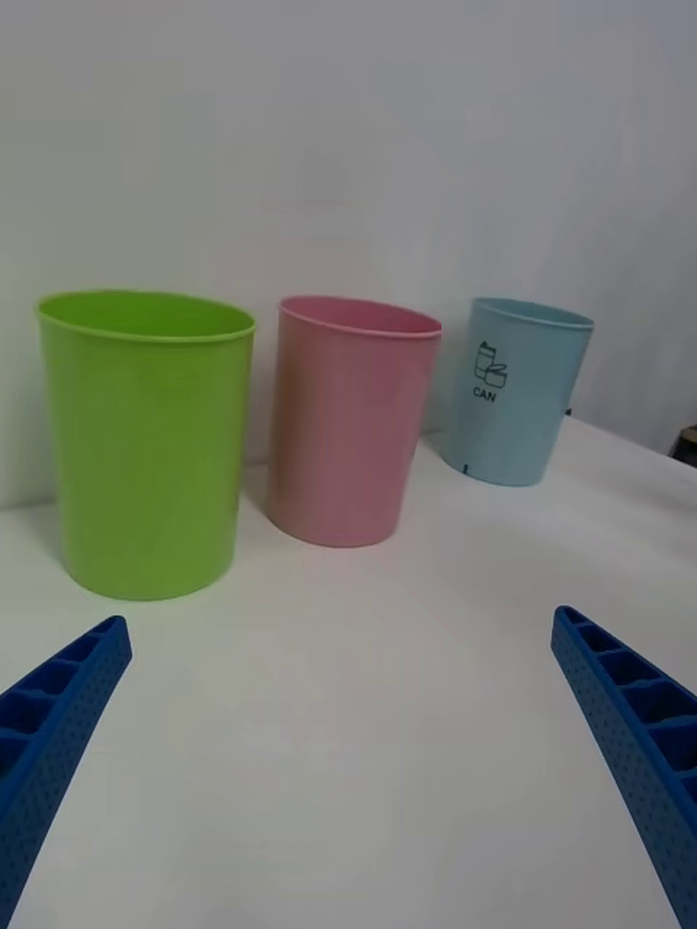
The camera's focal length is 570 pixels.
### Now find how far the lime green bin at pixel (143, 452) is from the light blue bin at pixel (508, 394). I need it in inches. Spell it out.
Seventeen inches

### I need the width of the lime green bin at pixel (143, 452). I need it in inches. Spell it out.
Five inches

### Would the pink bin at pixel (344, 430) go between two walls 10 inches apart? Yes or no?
Yes

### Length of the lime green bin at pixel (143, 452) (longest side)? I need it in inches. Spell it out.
Ten inches

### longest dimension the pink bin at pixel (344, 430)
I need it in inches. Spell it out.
Ten inches

